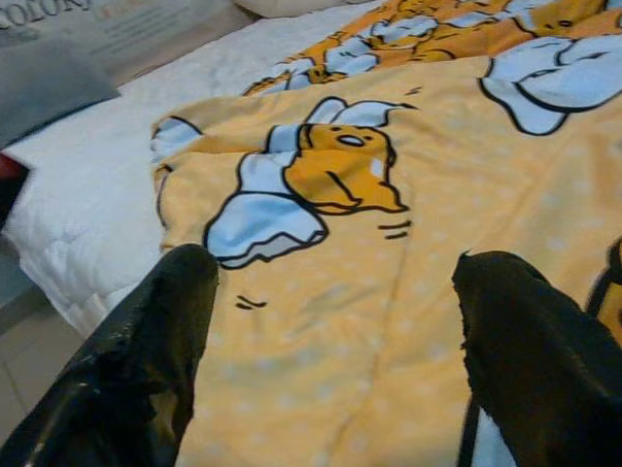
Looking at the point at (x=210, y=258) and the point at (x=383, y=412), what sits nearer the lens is the point at (x=210, y=258).
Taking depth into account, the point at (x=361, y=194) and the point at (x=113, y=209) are 38.1 cm apart.
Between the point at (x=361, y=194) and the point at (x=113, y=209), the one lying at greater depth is the point at (x=113, y=209).
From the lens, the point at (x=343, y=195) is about 39.6 cm away.
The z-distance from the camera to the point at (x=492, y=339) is 8.5 cm.
